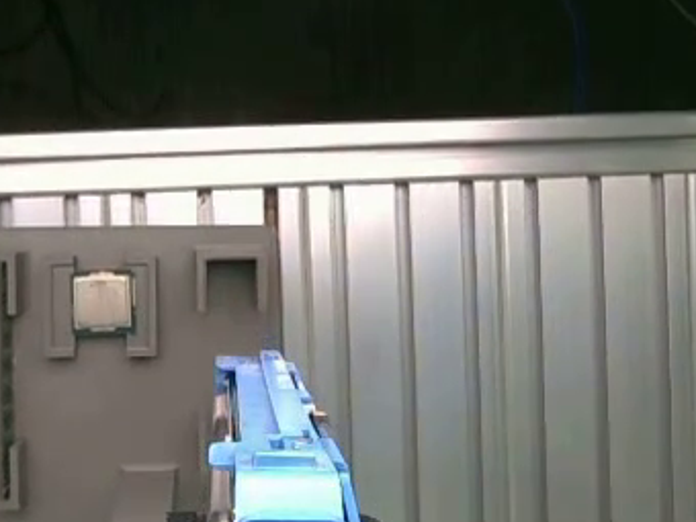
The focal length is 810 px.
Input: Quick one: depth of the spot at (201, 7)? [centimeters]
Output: By my estimate, the spot at (201, 7) is 127.0 centimeters from the camera.
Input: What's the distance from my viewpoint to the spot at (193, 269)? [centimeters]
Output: The distance between the camera and the spot at (193, 269) comes out to 46.7 centimeters.
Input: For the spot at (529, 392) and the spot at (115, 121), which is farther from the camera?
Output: Given the spot at (529, 392) and the spot at (115, 121), the farther one from the lens is the spot at (115, 121).
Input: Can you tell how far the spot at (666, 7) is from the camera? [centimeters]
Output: The distance between the lens and the spot at (666, 7) is 142.4 centimeters.
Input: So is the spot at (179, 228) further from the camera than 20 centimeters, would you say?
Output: Yes
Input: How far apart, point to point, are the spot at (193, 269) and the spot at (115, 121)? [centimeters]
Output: The spot at (193, 269) and the spot at (115, 121) are 86.4 centimeters apart.
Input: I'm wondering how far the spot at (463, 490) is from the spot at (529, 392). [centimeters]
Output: The direct distance between the spot at (529, 392) and the spot at (463, 490) works out to 7.2 centimeters.
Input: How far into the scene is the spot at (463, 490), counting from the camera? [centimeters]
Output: The spot at (463, 490) lies at roughly 51.0 centimeters from the camera.
